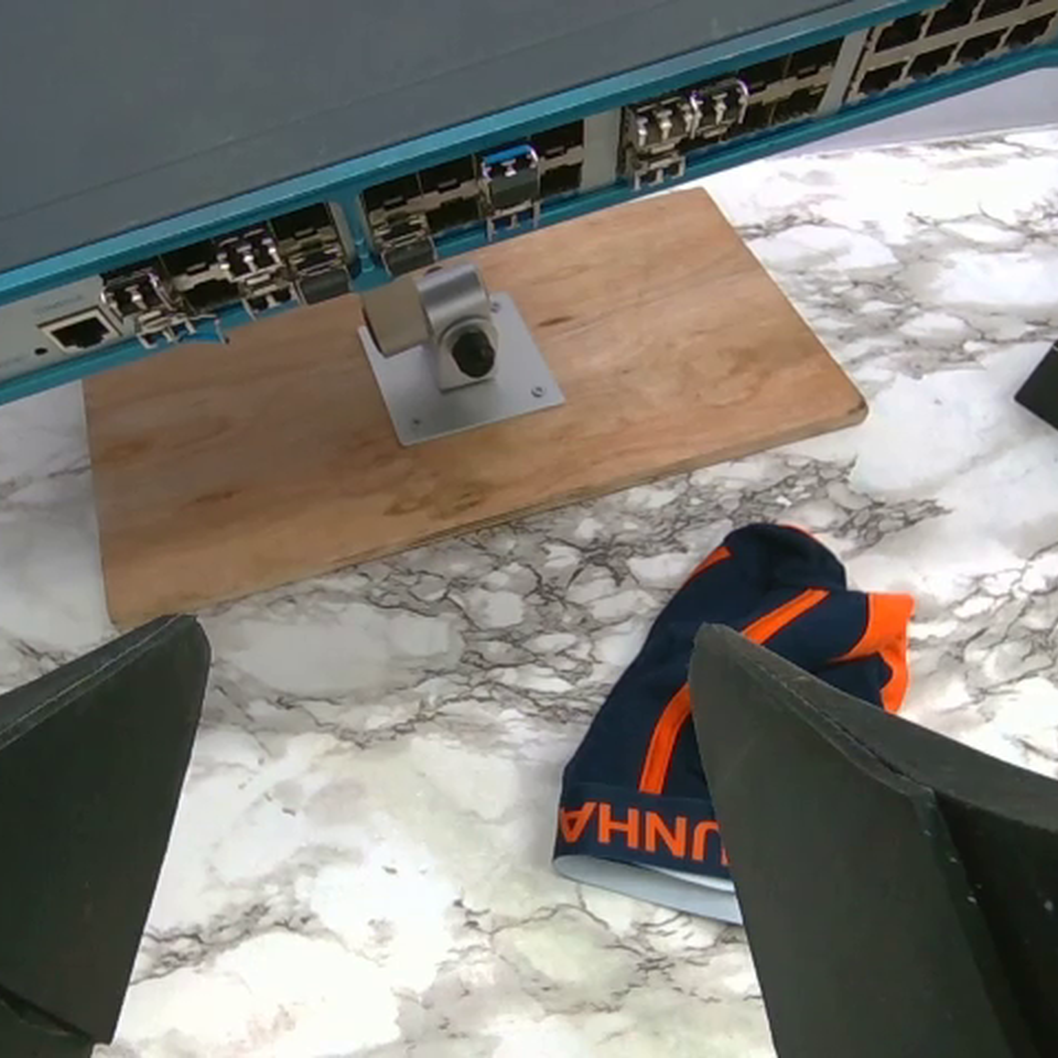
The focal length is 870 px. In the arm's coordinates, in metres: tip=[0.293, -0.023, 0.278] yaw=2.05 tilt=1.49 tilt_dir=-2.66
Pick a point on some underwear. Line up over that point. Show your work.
Underwear: pixel (627, 719)
Where the gripper would land: (462, 944)
Error right in the image ≈ 0.073 m
Error up in the image ≈ 0.084 m
Image right, in the arm's axes = (cos(yaw), sin(yaw)) = (cos(2.05), sin(2.05)) = (-0.461, 0.887)
Image up, in the arm's axes = (-sin(yaw), cos(yaw)) = (-0.887, -0.461)
Move = error right × image right + error up × image up = 0.073 × (-0.461, 0.887) + 0.084 × (-0.887, -0.461) = (-0.108, 0.026) m
Target = tip + move = (0.293, -0.023) + (-0.108, 0.026) = (0.185, 0.003) m
Length of the move = √((-0.108)² + 0.026²) = 0.111 m
Lined up before moving (within 0.02 m)? 0.111 ≥ 0.02, so no
